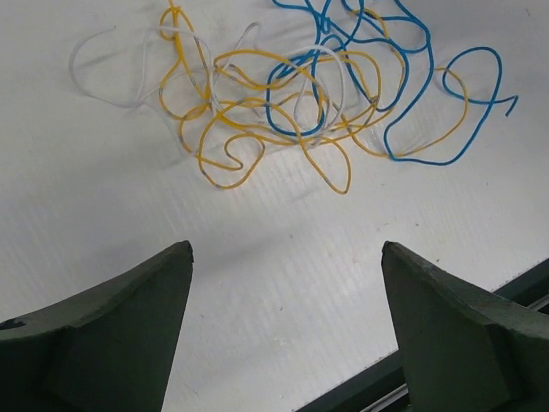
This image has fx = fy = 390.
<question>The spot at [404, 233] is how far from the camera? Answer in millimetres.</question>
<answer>250 mm</answer>
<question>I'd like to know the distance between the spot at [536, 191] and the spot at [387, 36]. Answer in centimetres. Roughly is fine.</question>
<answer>15 cm</answer>
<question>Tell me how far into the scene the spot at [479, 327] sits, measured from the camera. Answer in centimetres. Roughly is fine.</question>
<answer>7 cm</answer>
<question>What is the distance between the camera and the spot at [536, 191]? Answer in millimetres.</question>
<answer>270 mm</answer>
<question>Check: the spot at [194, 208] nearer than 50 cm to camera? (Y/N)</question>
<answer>Y</answer>
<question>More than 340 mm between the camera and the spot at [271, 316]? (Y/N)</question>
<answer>N</answer>
